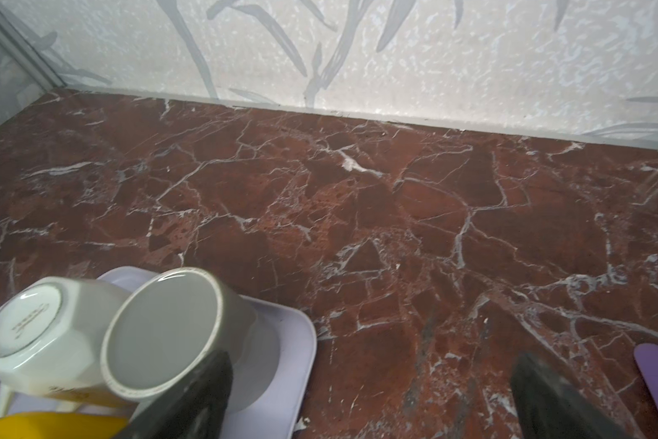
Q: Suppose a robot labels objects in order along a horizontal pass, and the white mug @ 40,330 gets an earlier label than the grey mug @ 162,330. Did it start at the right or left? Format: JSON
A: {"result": "left"}
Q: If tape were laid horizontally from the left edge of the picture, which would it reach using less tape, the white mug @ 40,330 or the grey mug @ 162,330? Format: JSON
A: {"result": "the white mug"}
